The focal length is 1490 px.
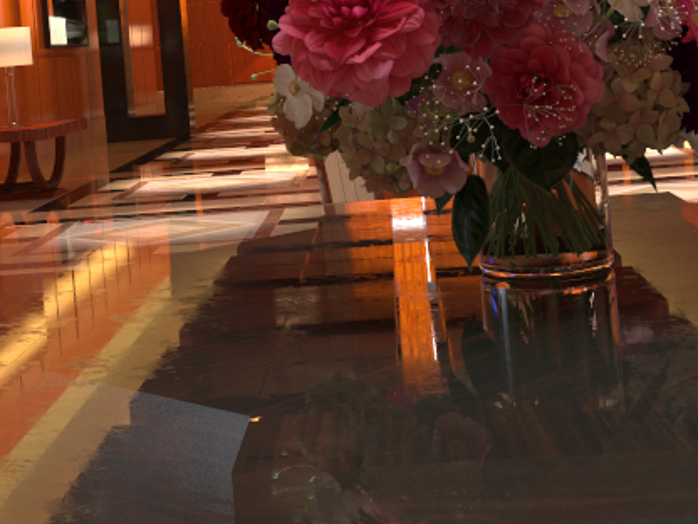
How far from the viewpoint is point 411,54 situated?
4.34 feet

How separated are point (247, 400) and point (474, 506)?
314 millimetres

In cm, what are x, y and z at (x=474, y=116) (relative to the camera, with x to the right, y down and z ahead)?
(11, -13, 134)

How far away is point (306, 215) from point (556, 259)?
2.50ft

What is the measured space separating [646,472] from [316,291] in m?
0.73

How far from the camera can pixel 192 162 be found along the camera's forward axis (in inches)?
523

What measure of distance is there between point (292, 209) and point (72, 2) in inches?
566

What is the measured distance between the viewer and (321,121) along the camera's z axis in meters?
1.65

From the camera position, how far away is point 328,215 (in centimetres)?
224

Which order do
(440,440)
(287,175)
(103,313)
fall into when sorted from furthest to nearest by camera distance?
(287,175), (103,313), (440,440)

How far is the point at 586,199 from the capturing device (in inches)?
61.2

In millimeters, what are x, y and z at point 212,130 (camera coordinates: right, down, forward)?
(-1669, -1599, 18087)

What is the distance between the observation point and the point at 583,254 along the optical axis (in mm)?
1559

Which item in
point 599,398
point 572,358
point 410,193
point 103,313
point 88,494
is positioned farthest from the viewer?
point 410,193

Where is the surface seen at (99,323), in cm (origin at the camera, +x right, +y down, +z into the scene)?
(-25, 6, 149)

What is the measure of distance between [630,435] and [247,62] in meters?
27.8

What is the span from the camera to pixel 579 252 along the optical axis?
1557mm

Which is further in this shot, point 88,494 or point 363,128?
point 363,128

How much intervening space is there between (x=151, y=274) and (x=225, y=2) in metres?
0.37

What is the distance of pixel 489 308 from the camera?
1.43 m

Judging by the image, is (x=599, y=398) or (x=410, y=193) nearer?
(x=599, y=398)

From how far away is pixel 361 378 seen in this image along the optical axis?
3.87 ft

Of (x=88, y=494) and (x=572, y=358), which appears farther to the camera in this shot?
(x=572, y=358)
